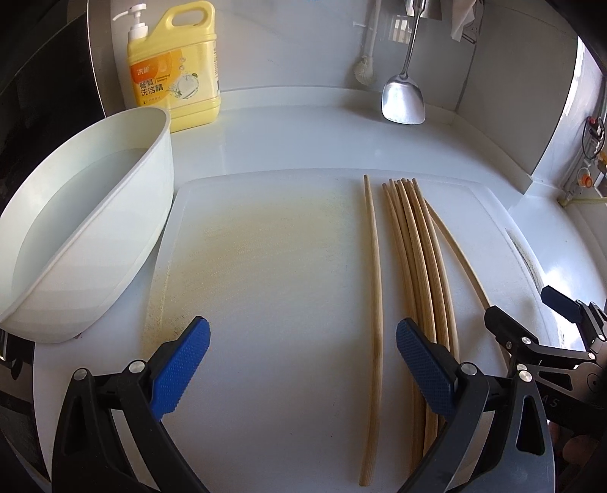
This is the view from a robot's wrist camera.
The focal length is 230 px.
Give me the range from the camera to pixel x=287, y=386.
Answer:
107 mm
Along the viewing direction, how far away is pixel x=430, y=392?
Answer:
67 mm
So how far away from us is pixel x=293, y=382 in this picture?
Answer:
109 mm
